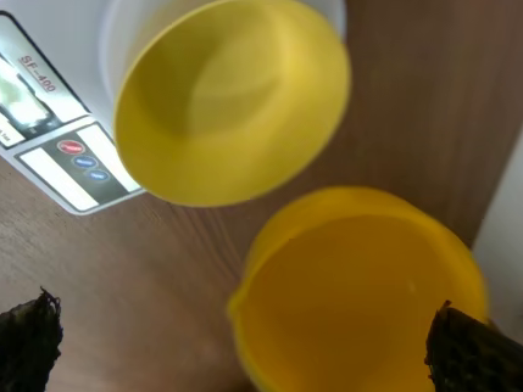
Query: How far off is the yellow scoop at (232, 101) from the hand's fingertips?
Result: 6.6 in.
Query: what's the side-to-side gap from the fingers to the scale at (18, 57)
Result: 4.5 in to the left.
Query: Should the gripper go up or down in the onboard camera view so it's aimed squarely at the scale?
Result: Up.
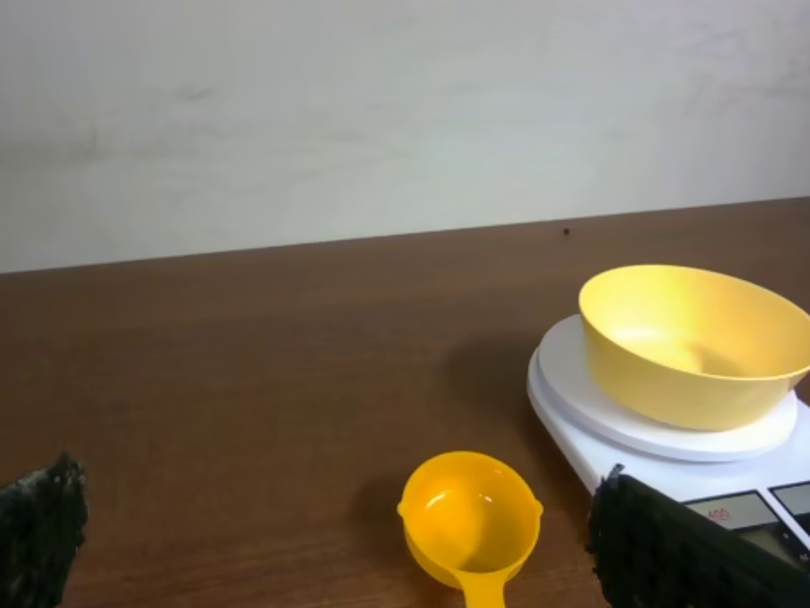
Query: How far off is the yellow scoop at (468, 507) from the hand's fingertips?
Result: 8.2 in.
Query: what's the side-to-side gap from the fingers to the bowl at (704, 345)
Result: 9.1 in to the right.
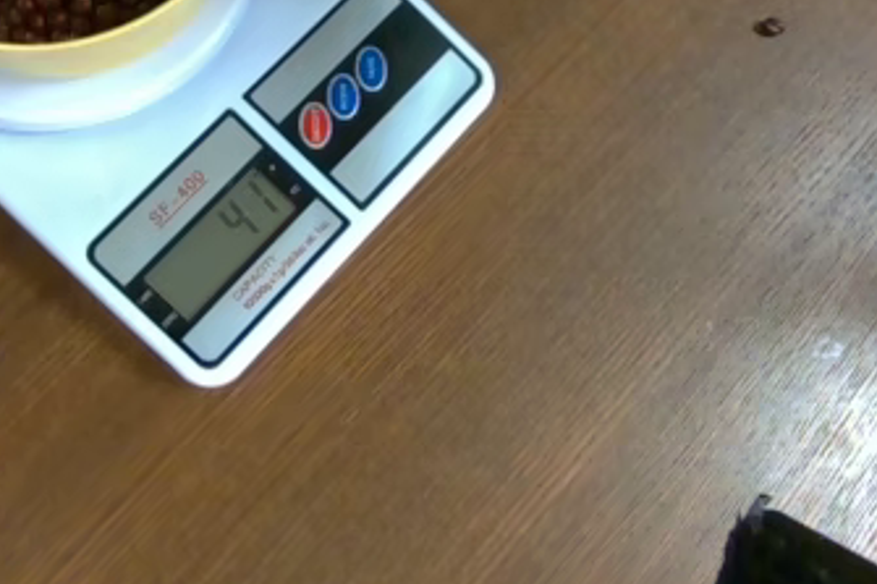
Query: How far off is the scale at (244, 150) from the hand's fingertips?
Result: 7.9 in.
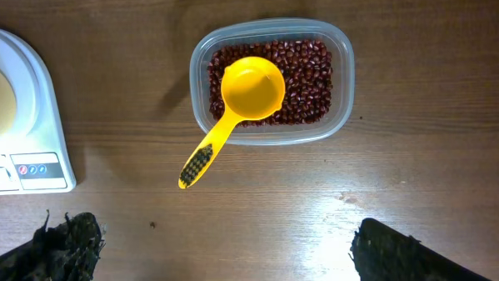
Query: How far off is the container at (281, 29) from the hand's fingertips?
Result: 8.4 in.
